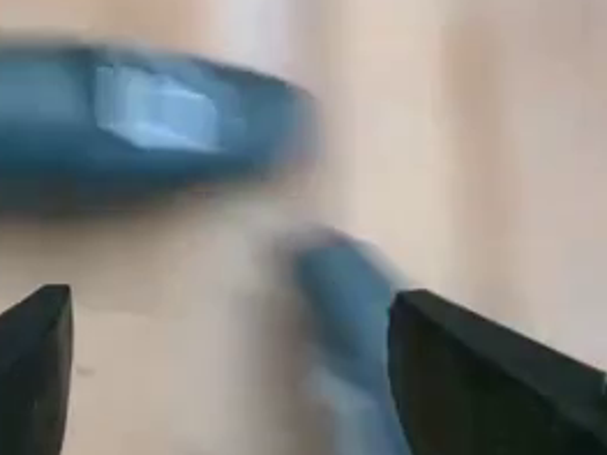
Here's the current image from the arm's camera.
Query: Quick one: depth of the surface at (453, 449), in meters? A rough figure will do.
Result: Somewhere near 0.09 m.
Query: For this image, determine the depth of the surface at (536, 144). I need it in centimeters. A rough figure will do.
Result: Approximately 22 cm.
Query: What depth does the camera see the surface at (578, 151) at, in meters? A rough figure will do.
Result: Roughly 0.23 m from the viewpoint.
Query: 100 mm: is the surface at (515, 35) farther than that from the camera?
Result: Yes.
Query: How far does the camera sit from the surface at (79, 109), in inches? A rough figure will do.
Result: 6 in, roughly.
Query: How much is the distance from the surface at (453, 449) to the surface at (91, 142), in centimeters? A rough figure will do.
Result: Roughly 10 cm in a straight line.
